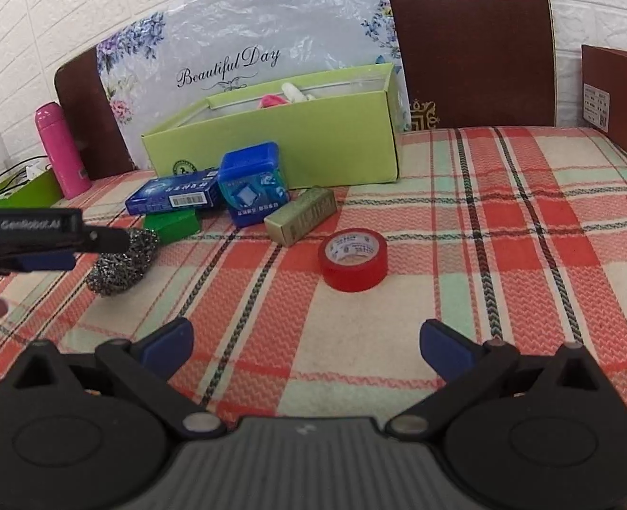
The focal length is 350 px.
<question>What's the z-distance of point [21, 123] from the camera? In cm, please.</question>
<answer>61.4</answer>
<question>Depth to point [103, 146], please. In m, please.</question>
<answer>0.575</answer>
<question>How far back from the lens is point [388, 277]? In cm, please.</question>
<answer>23.1</answer>
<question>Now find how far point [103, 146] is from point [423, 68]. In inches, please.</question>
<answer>22.8</answer>
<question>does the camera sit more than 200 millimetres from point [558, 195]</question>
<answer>Yep.</answer>
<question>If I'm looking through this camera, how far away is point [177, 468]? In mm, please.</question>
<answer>45</answer>
